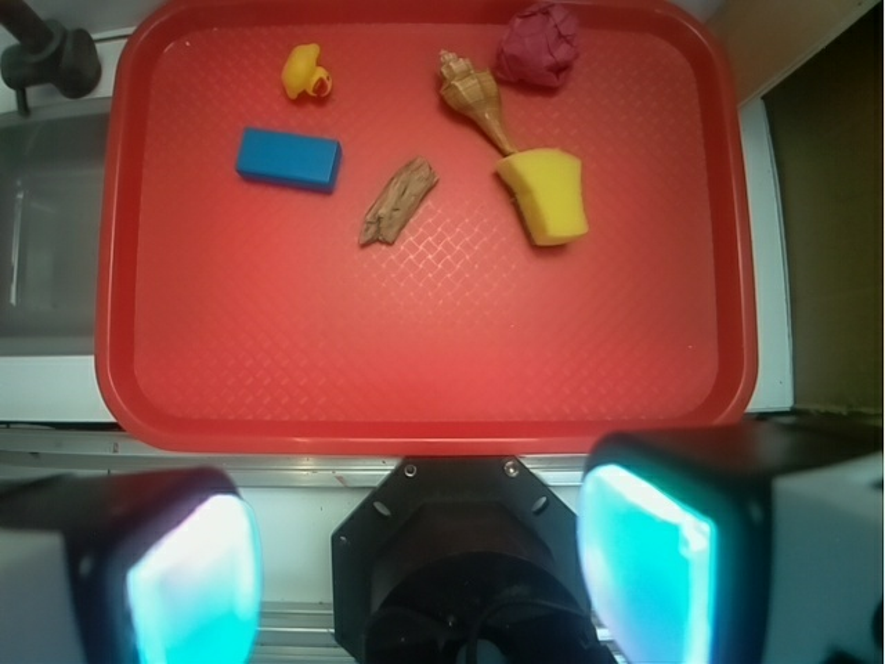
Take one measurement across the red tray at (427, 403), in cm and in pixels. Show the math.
Actual size ≈ 40.9 cm
Edge pixels: (103, 227), (748, 227)
Size in pixels = 748 − 103 = 645 px
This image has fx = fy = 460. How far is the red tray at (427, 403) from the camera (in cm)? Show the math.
Depth = focal length × actual size ÷ size in pixels = 460 × 40.9 ÷ 645 = 29.2 cm
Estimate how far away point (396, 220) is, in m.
0.278
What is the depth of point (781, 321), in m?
0.300
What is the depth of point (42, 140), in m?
0.298
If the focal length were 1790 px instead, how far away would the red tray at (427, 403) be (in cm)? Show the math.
Depth = focal length × actual size ÷ size in pixels = 1790 × 40.9 ÷ 645 = 113.5 cm
